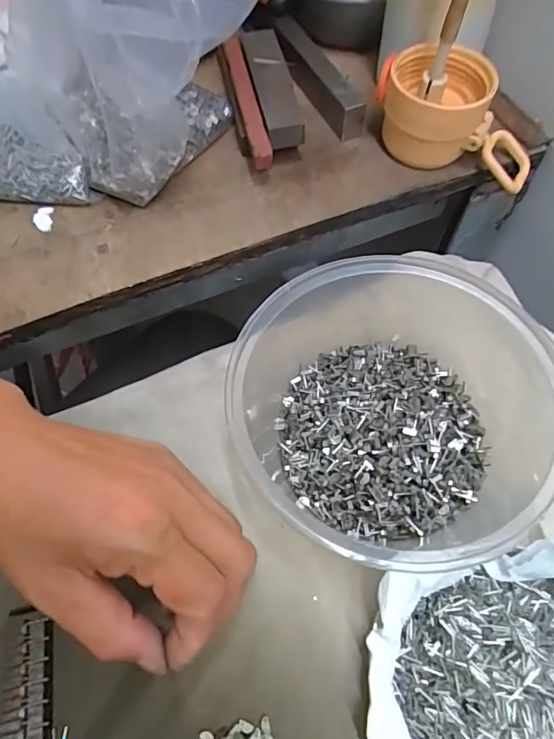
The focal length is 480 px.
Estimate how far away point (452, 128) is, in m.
0.28
